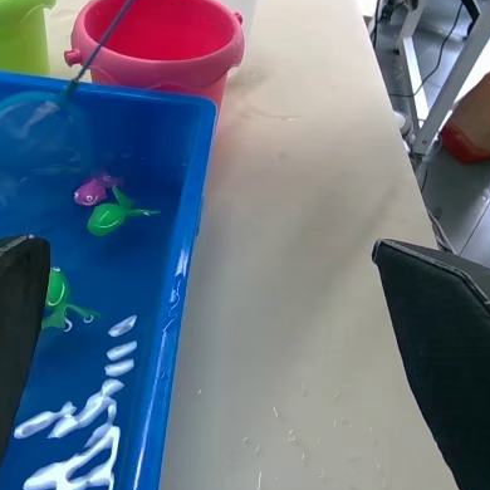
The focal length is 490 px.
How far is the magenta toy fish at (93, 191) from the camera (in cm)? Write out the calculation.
Actual size ≈ 2.6 cm
Edges: (78, 203), (112, 178)
Size in pixels = sqrt((112 - 78)^2 + (203 - 178)^2) = 42 px
Distance from the camera = focal length * actual size / size in pixels = 490 * 2.6 / 42 = 30.3 cm
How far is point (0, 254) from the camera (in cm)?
7.8
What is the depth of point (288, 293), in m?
0.27
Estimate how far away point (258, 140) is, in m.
0.38
